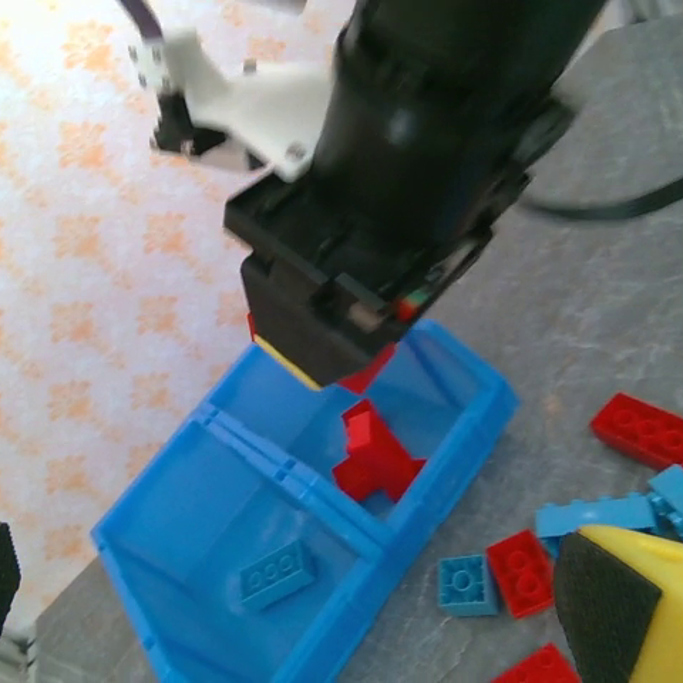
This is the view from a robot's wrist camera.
Would a hand coming straight in from the right edge of the frame pass the light blue brick seen at (467, 591)'s horizontal position before reaching the red lego seen at (642, 430)'s?
Answer:
No
Which way should the camera turn, right or left, for the light blue brick seen at (467, 591) to still be visible after whatever is at the centre of the current view has left the frame?
Answer:
Right
If the gripper closed right now aiming at the red lego seen at (642, 430), on which side of the red lego seen at (642, 430), from the camera's view, would the gripper close, left or right?
Answer:
Left
